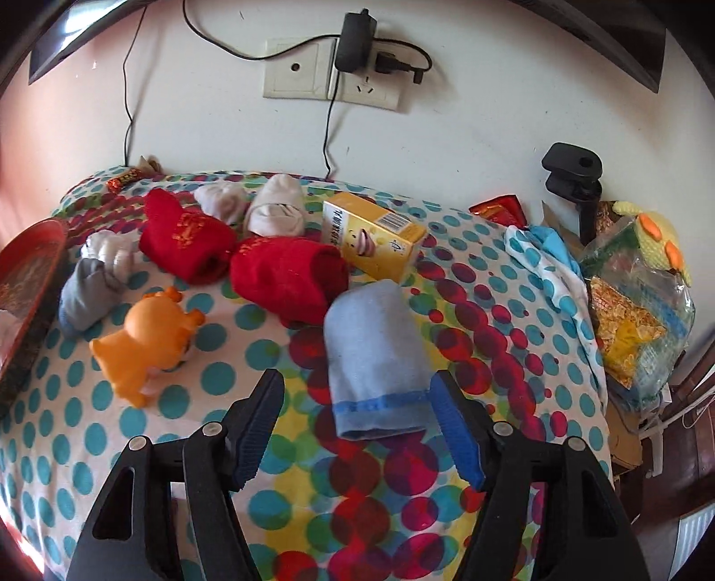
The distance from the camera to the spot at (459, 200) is 0.345m.
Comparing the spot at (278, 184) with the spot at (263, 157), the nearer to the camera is the spot at (278, 184).
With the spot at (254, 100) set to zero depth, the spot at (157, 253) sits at -0.073m.
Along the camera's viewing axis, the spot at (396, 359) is 0.148m out.
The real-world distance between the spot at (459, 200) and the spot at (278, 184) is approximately 0.248m.
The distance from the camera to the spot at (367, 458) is 0.141m.
